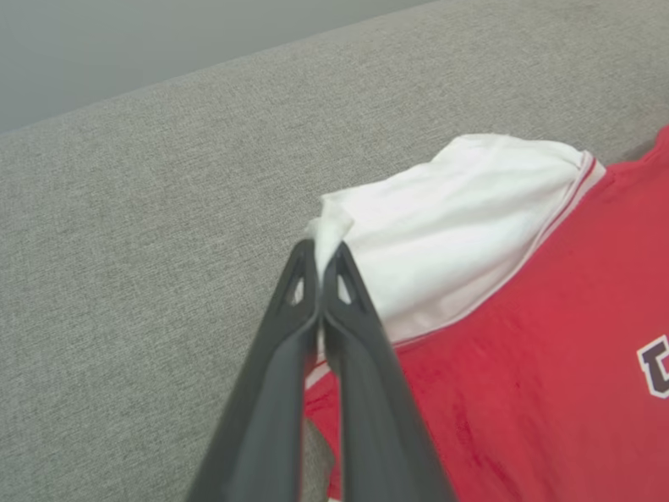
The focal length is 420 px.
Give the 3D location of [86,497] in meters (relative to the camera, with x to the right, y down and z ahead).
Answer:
(-0.093, 0.093, 0.150)

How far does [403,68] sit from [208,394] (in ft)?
0.736

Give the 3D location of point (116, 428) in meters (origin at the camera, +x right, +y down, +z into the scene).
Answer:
(-0.087, 0.071, 0.161)

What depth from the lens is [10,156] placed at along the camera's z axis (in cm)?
21.9

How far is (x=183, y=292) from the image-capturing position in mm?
186

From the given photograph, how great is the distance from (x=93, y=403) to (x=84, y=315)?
39 mm

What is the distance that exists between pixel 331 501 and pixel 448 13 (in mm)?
319

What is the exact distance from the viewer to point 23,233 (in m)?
0.196

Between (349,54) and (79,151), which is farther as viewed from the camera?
(349,54)

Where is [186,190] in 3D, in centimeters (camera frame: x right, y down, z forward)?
(-7.8, -3.2, 21.1)

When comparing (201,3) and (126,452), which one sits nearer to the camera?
(126,452)

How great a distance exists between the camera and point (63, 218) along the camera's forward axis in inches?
7.89

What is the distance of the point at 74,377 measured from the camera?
0.550ft

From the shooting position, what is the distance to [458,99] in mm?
254

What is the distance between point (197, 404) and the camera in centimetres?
16.7

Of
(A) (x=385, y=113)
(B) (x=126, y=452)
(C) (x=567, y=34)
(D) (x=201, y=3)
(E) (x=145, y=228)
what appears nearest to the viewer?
(B) (x=126, y=452)

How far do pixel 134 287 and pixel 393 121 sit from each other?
0.551ft

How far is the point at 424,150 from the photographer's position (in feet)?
0.762

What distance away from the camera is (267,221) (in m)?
0.206

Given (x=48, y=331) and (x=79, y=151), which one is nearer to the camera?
(x=48, y=331)

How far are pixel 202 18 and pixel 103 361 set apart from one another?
356 mm

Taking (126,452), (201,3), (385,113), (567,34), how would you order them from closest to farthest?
(126,452) < (385,113) < (567,34) < (201,3)

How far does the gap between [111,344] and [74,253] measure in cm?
5.2
